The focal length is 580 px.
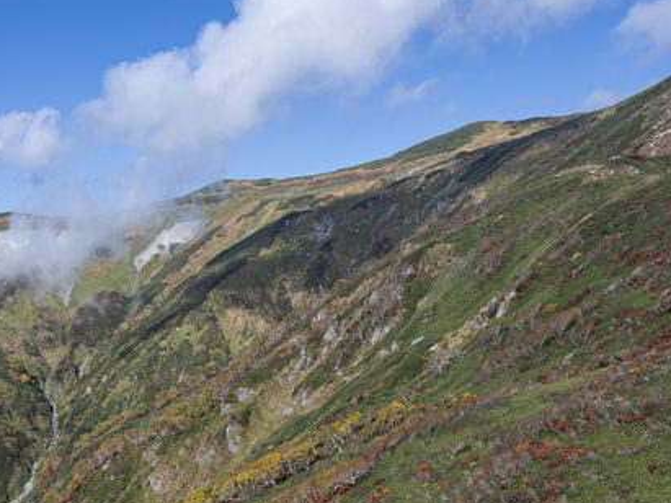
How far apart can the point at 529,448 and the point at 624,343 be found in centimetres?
2787

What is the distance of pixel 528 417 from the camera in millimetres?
70987

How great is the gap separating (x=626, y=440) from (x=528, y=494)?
989cm

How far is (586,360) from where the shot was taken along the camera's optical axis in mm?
85649

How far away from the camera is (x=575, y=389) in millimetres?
73261

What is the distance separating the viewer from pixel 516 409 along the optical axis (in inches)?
2991

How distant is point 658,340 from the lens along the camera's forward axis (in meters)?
81.9

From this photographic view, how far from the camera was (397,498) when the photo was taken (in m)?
70.7

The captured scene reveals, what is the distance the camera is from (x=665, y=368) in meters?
68.6

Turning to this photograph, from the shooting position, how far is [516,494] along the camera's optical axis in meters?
59.0

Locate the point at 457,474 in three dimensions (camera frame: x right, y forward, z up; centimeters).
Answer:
(1237, 6709, -2558)

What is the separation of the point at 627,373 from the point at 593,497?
67.5 feet

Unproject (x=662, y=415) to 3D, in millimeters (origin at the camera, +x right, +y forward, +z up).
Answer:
(27972, 59691, -15792)

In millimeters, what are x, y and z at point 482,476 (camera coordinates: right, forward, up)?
(14132, 63653, -24257)

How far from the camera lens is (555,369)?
87.2 meters
